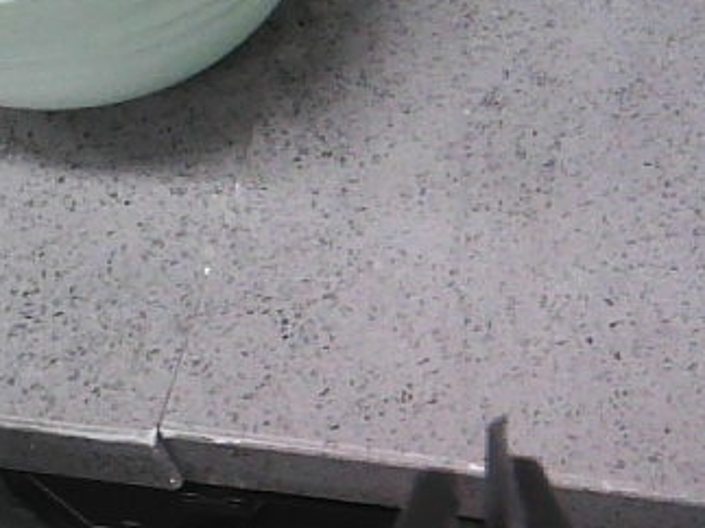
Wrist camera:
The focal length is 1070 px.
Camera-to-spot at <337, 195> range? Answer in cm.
36.9 cm
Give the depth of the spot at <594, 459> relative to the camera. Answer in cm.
31.1 cm
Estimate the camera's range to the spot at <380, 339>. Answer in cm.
33.8 cm
